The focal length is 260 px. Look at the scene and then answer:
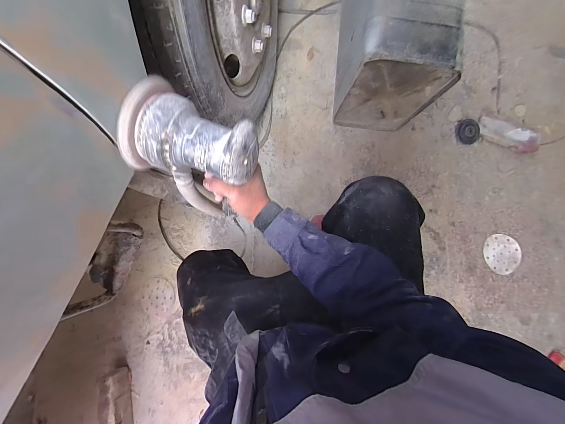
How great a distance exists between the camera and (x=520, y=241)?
0.916 meters

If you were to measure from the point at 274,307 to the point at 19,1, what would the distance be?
1.728 ft

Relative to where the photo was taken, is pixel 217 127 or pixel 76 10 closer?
pixel 76 10

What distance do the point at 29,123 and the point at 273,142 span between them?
30.48 inches

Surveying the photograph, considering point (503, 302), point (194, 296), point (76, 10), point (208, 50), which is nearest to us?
point (76, 10)

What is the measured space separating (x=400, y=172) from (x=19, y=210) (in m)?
0.999

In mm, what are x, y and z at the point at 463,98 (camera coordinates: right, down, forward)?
(718, -450, 1015)

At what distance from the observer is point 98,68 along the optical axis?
0.286 meters

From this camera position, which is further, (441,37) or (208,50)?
(441,37)

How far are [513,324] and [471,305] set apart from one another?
160 mm

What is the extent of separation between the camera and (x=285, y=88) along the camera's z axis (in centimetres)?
98.6

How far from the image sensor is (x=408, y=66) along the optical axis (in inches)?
25.49

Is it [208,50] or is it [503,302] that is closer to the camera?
[208,50]

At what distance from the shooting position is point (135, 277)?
993 mm

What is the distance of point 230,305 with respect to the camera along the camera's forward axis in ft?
1.860

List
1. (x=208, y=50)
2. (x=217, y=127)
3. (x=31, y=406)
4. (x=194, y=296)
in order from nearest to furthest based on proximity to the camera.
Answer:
(x=217, y=127), (x=208, y=50), (x=194, y=296), (x=31, y=406)

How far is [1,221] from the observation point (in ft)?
0.820

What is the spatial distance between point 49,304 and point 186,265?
12.69 inches

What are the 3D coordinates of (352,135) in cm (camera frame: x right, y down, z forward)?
(26.7, -29.0, 96.8)

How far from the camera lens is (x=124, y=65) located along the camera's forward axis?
314 mm

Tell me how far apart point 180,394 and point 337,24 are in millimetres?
1507

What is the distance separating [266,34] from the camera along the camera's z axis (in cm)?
73.5

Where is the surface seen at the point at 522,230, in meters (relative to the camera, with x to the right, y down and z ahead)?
(0.878, 0.068, 0.935)
